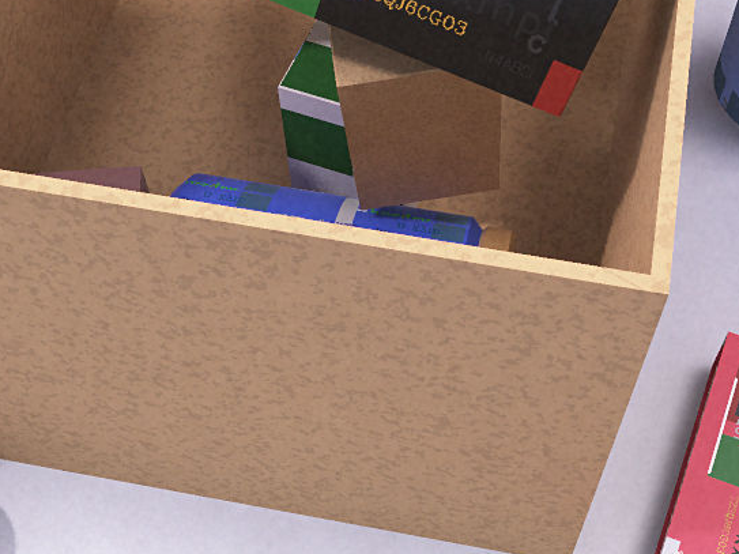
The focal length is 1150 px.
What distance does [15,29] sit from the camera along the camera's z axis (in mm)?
555

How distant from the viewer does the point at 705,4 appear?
666 mm

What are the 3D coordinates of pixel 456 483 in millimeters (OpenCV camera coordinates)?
(33, 80, 440)

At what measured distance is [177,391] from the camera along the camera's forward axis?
421 mm

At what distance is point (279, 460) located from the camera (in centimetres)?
45.7

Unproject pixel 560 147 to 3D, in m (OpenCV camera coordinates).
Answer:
(0.101, -0.069, 0.607)

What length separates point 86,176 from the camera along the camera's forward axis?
540mm

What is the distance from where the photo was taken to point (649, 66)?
1.423 feet

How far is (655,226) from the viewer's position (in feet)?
1.037

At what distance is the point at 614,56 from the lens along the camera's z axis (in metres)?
0.642

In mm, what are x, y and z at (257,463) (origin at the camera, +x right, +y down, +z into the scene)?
(-45, 75, 464)

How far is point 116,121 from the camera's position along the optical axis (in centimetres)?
62.4
